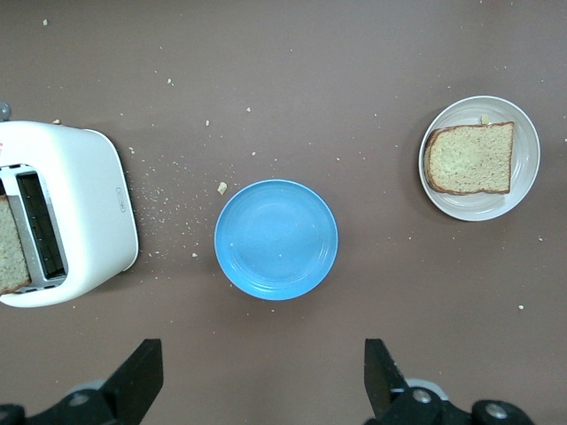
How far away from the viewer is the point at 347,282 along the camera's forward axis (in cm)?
58.8

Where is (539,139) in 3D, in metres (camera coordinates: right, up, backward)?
(0.420, 0.128, -0.564)

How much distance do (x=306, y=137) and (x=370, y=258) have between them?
0.750 feet

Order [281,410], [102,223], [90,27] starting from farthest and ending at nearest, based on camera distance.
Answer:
[281,410] → [90,27] → [102,223]

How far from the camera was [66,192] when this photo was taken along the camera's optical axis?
0.398m

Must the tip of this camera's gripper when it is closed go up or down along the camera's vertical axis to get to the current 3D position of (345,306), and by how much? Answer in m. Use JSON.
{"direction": "down", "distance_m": 0.094}

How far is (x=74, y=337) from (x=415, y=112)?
0.688 m

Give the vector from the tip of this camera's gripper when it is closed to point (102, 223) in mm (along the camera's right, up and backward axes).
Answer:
(-233, 53, -287)

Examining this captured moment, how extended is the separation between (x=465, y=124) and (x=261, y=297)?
1.431ft

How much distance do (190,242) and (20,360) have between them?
0.365 metres

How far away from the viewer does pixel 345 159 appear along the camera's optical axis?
1.840 feet

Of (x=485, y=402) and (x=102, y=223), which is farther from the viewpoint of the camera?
(x=102, y=223)

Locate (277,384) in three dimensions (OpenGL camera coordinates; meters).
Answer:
(-0.016, -0.300, -0.610)

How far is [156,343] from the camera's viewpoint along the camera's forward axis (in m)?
0.144

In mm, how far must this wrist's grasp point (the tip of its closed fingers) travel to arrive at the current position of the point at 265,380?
500

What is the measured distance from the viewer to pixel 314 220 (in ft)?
1.846

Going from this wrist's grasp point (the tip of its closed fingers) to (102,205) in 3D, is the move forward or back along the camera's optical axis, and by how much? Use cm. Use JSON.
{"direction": "forward", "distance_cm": 29.5}

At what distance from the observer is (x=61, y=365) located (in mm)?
593

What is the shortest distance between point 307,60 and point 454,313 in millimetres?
497

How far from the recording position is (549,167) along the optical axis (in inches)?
22.48

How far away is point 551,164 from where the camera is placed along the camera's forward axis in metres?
0.570

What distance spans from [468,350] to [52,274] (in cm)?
66.5

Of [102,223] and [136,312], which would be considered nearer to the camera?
[102,223]

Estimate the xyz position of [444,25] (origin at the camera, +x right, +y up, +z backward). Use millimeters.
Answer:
(249, 302, -537)

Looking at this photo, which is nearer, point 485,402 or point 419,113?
point 485,402

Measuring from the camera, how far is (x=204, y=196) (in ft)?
1.843

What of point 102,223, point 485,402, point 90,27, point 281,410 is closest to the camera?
point 485,402
